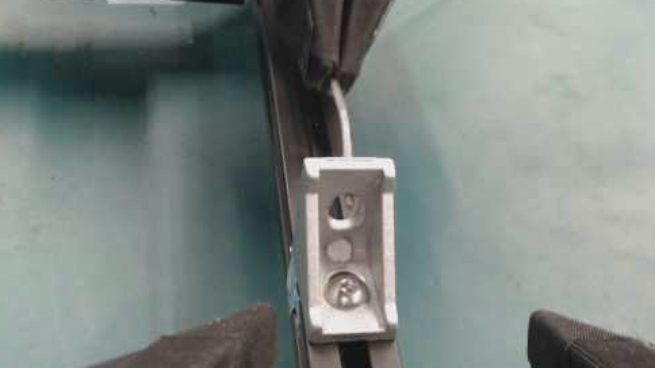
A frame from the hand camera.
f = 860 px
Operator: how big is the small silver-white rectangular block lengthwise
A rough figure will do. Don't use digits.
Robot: thirty-eight millimetres
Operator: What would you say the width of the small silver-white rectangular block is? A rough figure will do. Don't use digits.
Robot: twenty-two millimetres
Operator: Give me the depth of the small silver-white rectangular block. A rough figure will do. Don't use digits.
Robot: one hundred eighty-eight millimetres
